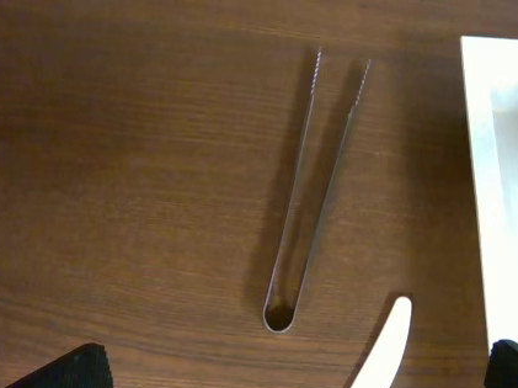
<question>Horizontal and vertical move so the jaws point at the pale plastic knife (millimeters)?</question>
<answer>Getting the TCP in line with the pale plastic knife takes 49 mm right and 147 mm down.</answer>
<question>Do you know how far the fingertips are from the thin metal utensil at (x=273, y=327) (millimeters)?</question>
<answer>The gap from the gripper tips to the thin metal utensil at (x=273, y=327) is around 193 mm.</answer>
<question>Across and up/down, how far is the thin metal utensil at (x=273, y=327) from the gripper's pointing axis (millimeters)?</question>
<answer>Aligning the claw with the thin metal utensil at (x=273, y=327) in the end effector's frame takes 19 mm left and 119 mm down.</answer>
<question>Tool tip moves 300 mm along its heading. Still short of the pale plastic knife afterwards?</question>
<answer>no</answer>
